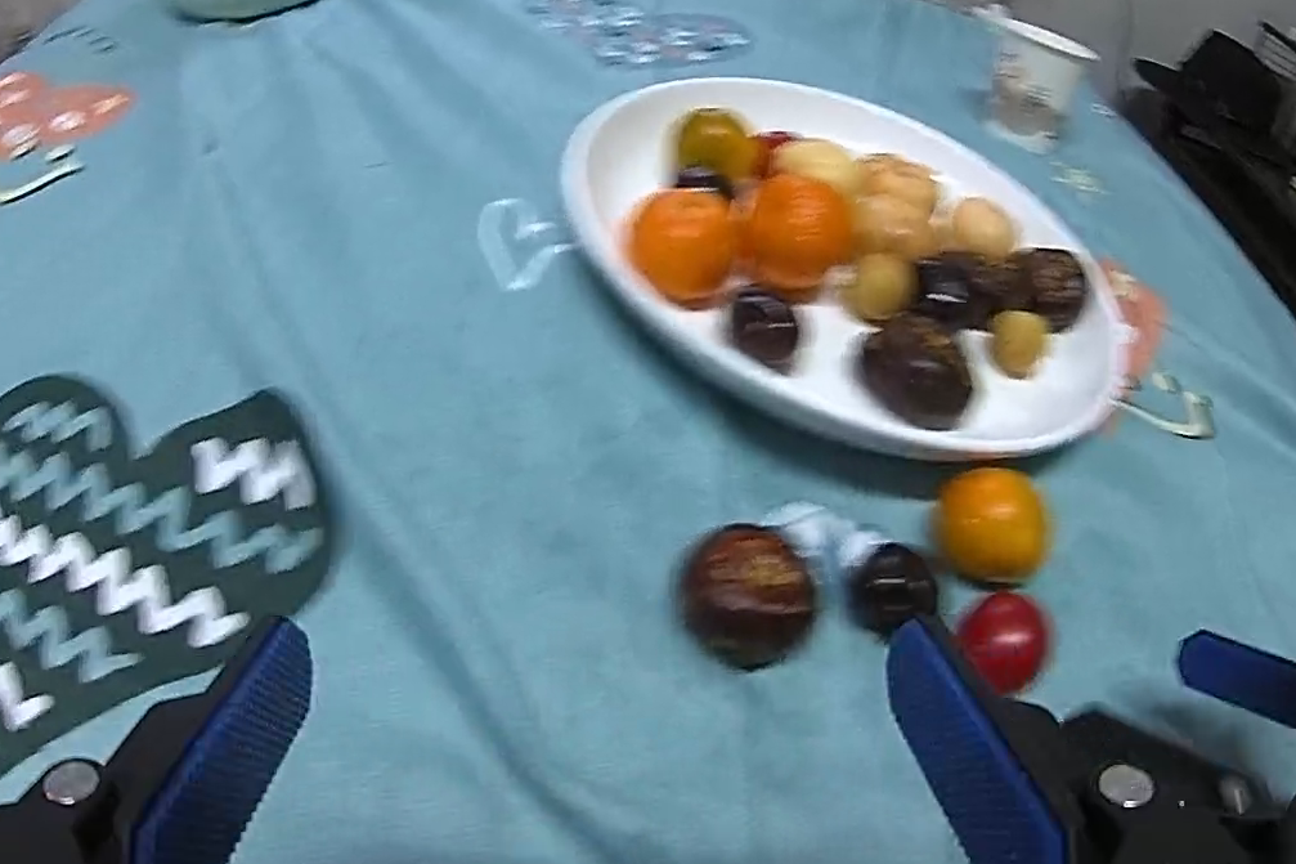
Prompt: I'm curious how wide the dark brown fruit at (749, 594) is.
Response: 39 mm

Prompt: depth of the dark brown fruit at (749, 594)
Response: 204 mm

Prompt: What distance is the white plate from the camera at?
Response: 332 mm

